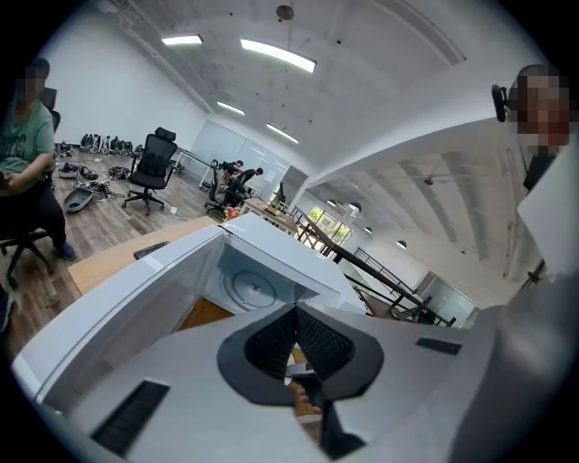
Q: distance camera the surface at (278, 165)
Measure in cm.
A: 463 cm
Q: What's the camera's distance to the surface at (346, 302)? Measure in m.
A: 0.31 m
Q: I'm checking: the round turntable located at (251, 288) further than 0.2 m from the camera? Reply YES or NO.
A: YES
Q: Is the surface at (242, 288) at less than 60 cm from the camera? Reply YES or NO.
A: YES
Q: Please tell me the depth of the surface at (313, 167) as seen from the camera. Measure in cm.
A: 473 cm
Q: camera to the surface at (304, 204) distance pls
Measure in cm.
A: 542 cm
